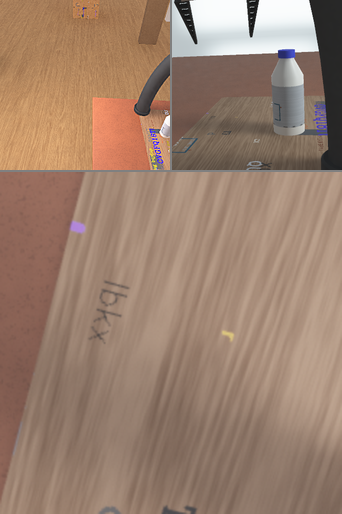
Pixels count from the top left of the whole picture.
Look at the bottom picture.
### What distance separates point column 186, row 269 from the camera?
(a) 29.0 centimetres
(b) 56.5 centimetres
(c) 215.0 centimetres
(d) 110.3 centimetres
a

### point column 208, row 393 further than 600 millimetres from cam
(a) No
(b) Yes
a

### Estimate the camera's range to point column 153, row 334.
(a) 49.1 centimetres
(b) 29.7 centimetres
b

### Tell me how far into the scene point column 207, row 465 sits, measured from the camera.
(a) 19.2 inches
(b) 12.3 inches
b

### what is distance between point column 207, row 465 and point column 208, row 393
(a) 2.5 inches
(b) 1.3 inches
b

